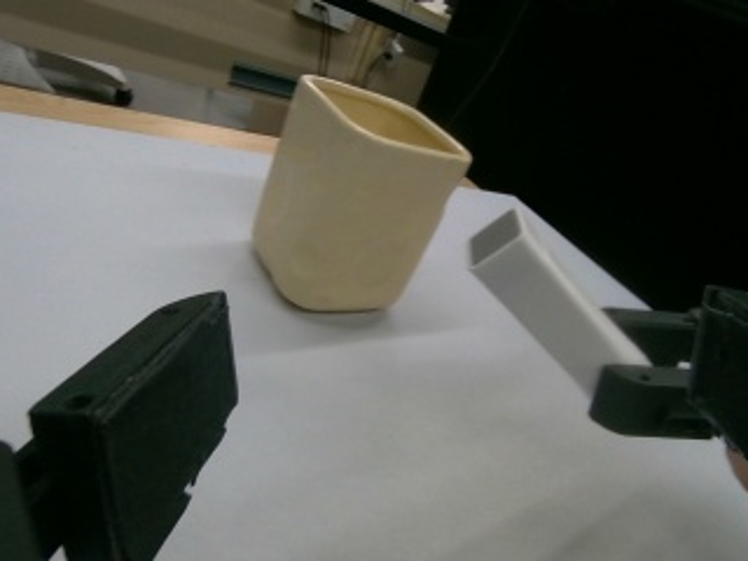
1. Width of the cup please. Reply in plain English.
3.8 in wide.
